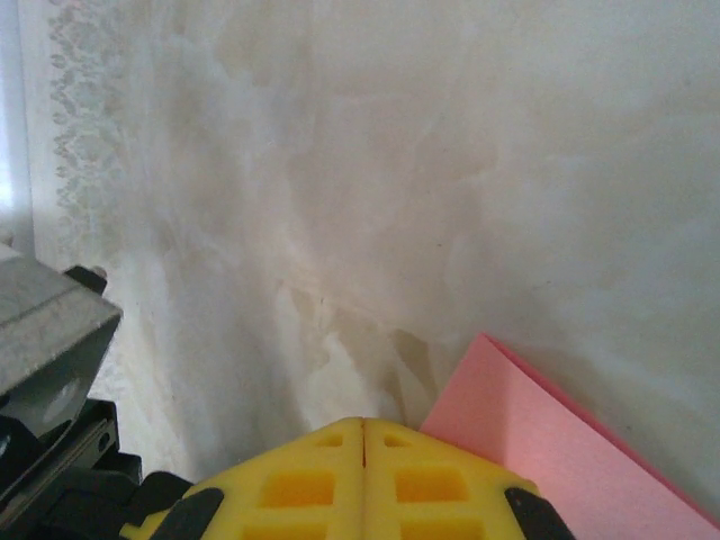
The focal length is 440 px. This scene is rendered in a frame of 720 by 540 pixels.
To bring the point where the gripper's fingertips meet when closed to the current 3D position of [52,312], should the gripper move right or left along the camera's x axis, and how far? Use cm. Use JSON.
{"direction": "left", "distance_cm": 5.9}

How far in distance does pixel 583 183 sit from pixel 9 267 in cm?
10.2

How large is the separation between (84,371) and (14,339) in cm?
3.0

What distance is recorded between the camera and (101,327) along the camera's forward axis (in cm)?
9.3

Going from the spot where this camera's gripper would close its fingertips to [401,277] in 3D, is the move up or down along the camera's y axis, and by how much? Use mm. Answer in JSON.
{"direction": "up", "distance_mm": 35}

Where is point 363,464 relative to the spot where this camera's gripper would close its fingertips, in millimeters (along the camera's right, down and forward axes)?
(0, -5, -22)

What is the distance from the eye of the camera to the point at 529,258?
6.9cm

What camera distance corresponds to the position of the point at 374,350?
0.317ft

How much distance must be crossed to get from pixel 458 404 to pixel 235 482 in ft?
0.129

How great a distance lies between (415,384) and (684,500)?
45 millimetres

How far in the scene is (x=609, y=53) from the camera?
5.8 centimetres

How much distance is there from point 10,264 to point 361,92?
7.7 centimetres

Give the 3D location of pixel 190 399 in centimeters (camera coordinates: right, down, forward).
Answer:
(-6.9, 5.1, 18.0)

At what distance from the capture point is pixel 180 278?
17.4cm

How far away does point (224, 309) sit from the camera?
0.148 m

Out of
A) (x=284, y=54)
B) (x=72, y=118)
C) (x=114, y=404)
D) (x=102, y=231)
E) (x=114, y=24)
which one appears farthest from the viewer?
(x=72, y=118)

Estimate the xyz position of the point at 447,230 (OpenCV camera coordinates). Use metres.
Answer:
(0.016, -0.008, 0.079)

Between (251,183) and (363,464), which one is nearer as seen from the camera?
(363,464)

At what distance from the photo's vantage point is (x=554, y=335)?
6.7 cm

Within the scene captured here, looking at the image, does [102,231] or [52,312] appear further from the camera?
[102,231]

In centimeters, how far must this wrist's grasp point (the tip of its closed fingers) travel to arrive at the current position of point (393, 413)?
0.9

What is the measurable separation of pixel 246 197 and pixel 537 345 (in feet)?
0.304

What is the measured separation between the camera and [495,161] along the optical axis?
7.1cm

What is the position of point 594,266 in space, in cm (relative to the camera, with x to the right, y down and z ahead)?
(3.3, -0.1, 6.2)

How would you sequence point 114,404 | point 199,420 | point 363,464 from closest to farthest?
1. point 363,464
2. point 114,404
3. point 199,420

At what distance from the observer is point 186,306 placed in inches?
6.81

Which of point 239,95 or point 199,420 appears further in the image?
point 199,420
